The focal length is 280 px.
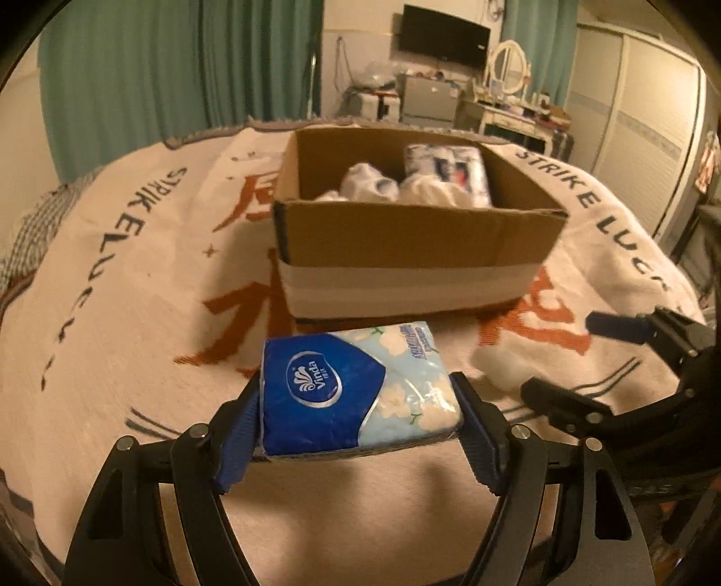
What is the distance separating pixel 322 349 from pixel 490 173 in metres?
0.271

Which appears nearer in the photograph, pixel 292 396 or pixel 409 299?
pixel 292 396

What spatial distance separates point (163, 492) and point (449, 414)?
6.84 inches

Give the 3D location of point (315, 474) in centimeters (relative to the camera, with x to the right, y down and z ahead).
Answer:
(-2.6, 10.7, 14.8)

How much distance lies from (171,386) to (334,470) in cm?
12.5

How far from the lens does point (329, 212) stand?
13.5 cm

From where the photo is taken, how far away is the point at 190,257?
0.268 m

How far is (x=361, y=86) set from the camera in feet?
4.829

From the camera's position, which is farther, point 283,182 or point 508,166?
point 508,166

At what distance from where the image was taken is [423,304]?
0.198m

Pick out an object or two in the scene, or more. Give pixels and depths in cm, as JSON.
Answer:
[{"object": "cardboard box", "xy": [415, 252], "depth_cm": 16.0}]

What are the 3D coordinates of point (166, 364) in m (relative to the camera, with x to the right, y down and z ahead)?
(-0.142, 0.046, 0.168)

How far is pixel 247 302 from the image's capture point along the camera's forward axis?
239 millimetres

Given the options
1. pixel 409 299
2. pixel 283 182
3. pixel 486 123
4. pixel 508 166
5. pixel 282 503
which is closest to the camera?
pixel 282 503

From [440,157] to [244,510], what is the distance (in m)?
0.336

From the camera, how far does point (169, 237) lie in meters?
0.283

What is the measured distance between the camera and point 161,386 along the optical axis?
152 millimetres

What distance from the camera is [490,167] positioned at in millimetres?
256
